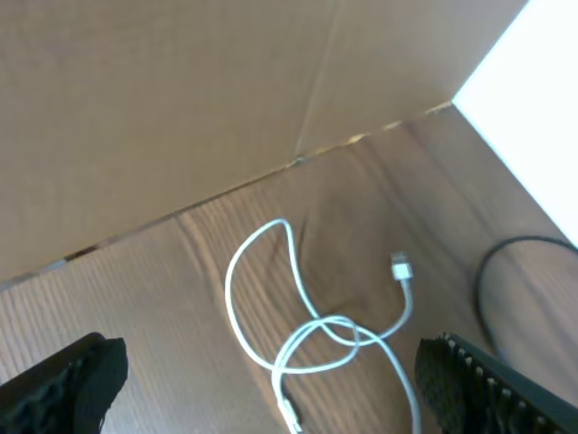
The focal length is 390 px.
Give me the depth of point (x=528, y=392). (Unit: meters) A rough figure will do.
Approximately 0.07 meters
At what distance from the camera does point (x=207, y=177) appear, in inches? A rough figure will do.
Approximately 13 inches
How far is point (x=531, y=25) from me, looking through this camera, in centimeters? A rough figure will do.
Approximately 37 centimeters
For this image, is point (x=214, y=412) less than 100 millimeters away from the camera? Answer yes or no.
No
